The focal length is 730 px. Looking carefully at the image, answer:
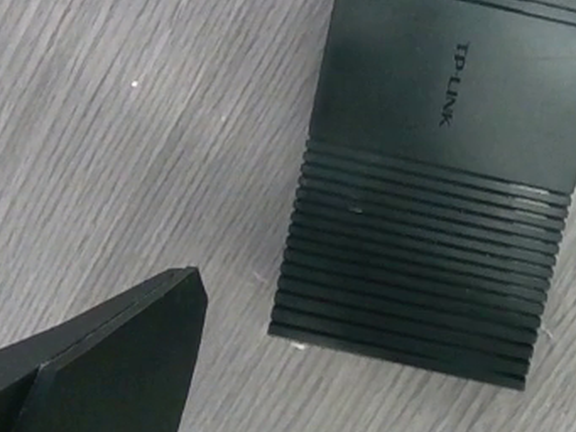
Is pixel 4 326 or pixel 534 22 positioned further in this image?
pixel 4 326

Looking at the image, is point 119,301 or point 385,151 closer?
point 119,301

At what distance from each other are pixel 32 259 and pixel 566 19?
16.0 centimetres

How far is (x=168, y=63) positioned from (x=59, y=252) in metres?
0.062

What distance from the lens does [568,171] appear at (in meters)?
0.163

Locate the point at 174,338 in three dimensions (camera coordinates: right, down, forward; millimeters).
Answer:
(-20, 22, 141)

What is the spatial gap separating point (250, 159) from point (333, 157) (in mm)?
38

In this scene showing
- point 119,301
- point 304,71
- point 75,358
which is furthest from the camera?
point 304,71

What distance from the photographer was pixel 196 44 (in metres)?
0.204

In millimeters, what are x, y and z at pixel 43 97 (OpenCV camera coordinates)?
(-66, -33, 215)

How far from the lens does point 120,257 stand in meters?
0.218

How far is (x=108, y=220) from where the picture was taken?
0.217 meters

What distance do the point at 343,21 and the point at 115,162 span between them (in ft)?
0.265

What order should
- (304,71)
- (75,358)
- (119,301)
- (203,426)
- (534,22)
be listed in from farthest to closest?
(203,426) > (304,71) > (534,22) > (119,301) > (75,358)

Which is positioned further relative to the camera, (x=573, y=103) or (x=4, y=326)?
(x=4, y=326)

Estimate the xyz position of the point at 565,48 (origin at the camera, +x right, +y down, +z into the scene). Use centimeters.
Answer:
(6.3, -3.9, 15.8)

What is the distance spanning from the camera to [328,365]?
211 millimetres

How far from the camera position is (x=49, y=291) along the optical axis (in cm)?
22.5

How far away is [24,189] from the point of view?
221 millimetres

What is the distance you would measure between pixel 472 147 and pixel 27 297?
13.6 cm

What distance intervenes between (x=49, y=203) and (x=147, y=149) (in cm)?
3.3

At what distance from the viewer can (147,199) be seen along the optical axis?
0.702 ft

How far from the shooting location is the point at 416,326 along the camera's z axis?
17.6cm
